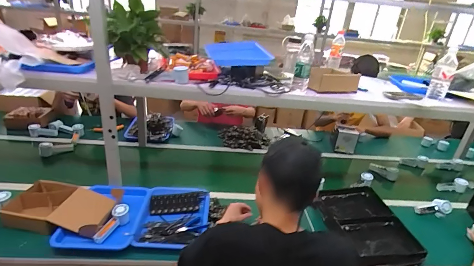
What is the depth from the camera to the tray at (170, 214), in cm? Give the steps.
Opposite edges: (137, 224), (208, 224)
Physical size across the line of sight ≈ 28.4 cm
Apparent size = 208 - 137 = 71 px
Focal length ≈ 280 px
Distance from the camera = focal length × physical size / apparent size = 280 × 28.4 / 71 = 112.0 cm
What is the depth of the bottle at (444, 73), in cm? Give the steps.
Opposite edges: (454, 46), (432, 99)
Physical size across the line of sight ≈ 24.1 cm
Apparent size = √((454 - 432)² + (99 - 46)²) = 57 px
Distance from the camera = focal length × physical size / apparent size = 280 × 24.1 / 57 = 118.4 cm
